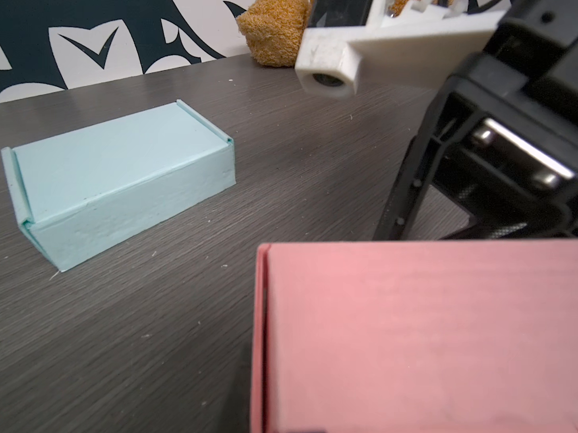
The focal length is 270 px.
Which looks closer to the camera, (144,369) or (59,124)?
(144,369)

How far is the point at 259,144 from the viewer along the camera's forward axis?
299 mm

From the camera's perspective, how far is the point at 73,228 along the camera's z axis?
0.162 meters

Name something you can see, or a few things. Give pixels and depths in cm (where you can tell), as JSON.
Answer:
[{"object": "light blue box", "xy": [120, 181], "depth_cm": 17.7}, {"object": "pink paper box", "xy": [451, 342]}]

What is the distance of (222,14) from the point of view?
1.659ft

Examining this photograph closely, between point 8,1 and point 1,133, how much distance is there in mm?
184

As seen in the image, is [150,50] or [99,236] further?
[150,50]

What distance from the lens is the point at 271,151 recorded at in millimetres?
292

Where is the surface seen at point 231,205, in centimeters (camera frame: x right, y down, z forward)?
(-5.1, -0.9, 22.9)

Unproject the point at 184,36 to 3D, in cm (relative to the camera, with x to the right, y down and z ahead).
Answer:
(-19.9, -32.0, 47.8)

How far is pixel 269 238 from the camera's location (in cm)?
20.8

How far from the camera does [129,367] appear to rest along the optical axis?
0.139 m

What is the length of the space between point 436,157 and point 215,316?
0.139 meters

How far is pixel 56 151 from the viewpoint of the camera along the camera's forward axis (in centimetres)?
19.4

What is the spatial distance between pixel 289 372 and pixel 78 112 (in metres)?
0.418

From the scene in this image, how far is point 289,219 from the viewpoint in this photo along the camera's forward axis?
0.736ft

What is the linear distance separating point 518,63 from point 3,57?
0.557 m

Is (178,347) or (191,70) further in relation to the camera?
(191,70)
